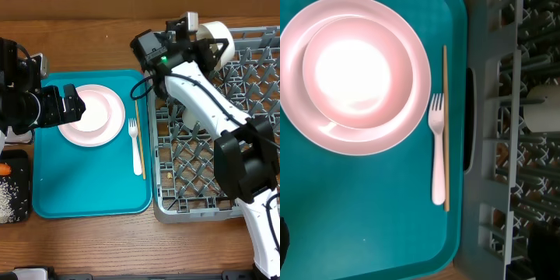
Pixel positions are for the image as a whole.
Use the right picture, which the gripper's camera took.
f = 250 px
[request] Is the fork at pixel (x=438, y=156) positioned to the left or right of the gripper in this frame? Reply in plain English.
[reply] The lateral correction needed for the fork at pixel (x=438, y=156) is to the right.
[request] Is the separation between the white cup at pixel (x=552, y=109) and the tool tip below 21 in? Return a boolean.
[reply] True
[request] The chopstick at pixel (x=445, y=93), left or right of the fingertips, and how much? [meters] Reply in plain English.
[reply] The TCP must translate sideways to align with the chopstick at pixel (x=445, y=93), by 0.052 m right.
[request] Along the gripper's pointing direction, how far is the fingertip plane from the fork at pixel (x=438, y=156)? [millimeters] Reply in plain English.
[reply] Along the tool axis, the fork at pixel (x=438, y=156) sits beyond the tool tip by 245 mm.
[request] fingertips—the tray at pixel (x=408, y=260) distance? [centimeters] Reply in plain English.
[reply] The separation between the fingertips and the tray at pixel (x=408, y=260) measures 30.4 cm.
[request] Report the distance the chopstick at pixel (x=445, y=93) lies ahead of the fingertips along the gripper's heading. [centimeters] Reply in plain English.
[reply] The approach-axis offset between the TCP and the chopstick at pixel (x=445, y=93) is 28.6 cm.
